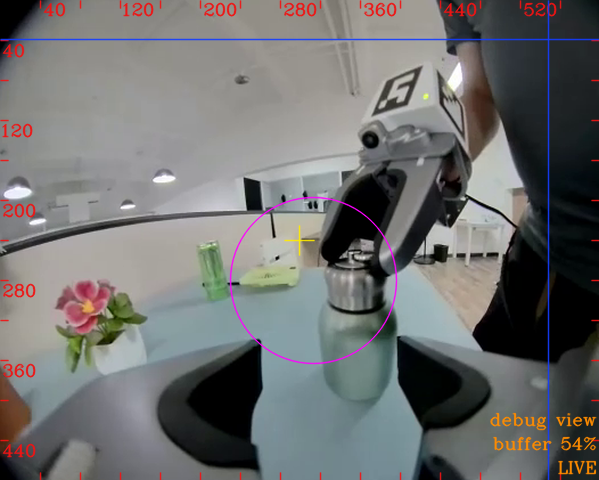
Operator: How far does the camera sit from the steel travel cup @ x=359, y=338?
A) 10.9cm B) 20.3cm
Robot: A
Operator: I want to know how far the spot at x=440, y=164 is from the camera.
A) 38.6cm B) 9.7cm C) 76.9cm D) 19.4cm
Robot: B
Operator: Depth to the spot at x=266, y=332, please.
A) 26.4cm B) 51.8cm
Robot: A
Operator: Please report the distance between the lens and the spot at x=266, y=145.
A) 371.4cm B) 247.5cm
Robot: A
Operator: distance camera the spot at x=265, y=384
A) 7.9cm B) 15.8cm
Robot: B
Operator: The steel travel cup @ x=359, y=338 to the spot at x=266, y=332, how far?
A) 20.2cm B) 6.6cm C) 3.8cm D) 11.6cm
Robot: A
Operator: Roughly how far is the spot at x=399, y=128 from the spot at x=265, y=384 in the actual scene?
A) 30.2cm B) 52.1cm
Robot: A
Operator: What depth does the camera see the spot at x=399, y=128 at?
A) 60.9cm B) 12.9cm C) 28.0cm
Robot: B
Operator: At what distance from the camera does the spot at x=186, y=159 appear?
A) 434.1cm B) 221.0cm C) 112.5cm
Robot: A
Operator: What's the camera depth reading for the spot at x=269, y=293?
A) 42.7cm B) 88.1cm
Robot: A
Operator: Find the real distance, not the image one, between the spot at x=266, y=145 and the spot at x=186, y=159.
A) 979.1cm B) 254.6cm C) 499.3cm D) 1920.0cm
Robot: B
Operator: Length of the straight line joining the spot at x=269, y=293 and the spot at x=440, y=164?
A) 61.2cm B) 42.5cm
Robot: B
